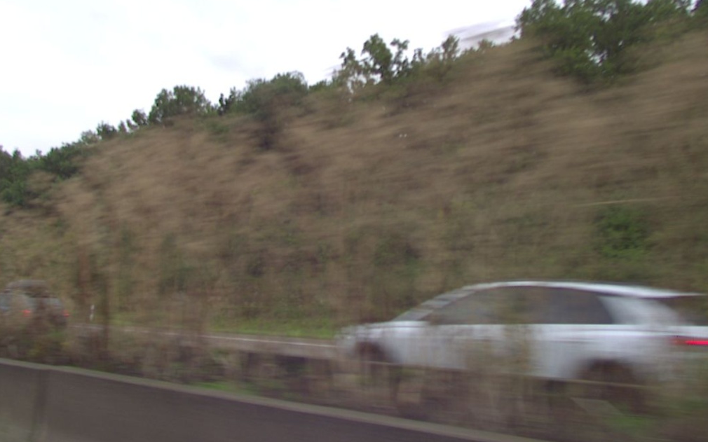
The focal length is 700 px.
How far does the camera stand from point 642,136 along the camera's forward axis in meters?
2.83

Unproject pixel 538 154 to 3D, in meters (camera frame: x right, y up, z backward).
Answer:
(0.88, 0.31, -3.49)

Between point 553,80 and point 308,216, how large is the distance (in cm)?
187

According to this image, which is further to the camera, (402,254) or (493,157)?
(402,254)

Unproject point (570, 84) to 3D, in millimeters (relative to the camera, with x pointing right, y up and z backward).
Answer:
(1022, 626, -3471)

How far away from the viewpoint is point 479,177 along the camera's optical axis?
347cm

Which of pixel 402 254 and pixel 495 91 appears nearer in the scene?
pixel 495 91

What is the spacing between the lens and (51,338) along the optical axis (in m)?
6.88

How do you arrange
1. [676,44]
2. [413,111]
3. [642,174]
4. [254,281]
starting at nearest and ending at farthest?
1. [642,174]
2. [676,44]
3. [413,111]
4. [254,281]

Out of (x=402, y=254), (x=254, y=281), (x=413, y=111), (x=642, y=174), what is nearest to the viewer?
(x=642, y=174)

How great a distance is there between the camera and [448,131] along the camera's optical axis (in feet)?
11.8

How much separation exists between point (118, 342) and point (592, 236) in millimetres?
5041

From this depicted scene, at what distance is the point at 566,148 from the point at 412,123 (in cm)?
99

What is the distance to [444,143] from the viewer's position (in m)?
4.01

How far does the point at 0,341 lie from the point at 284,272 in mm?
3485

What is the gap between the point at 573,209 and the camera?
11.3 feet

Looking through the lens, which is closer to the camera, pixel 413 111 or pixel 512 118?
pixel 512 118

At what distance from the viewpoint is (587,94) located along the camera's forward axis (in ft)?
11.3

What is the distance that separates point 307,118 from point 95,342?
3.73 metres

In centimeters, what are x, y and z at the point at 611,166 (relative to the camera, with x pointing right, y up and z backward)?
(122, 25, -345)

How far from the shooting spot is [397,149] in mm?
3956

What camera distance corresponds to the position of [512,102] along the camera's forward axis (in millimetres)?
3867

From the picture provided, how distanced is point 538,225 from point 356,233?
1.29 m
